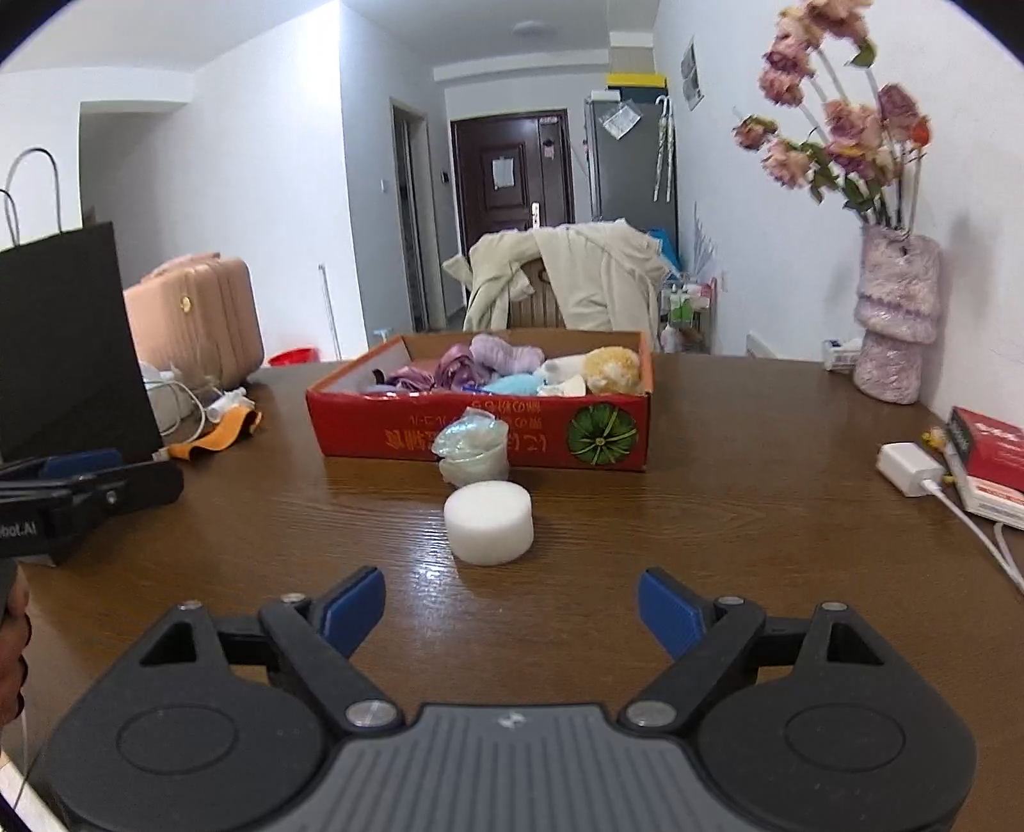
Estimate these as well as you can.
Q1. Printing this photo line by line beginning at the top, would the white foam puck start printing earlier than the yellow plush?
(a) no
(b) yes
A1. a

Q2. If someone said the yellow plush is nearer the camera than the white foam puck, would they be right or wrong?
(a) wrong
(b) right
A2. a

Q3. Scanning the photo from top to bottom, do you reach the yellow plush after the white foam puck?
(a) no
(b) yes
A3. a

